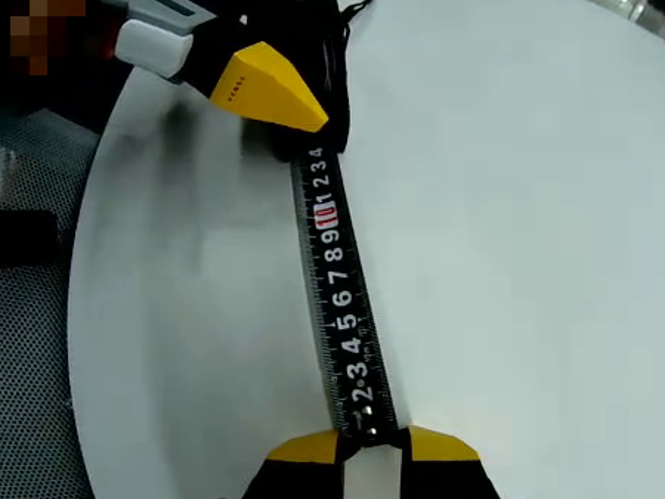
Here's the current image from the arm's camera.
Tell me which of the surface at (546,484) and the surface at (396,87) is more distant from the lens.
surface at (396,87)
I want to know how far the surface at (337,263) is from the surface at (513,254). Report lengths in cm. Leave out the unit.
9
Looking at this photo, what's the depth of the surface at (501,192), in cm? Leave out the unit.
16
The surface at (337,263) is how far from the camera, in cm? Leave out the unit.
13
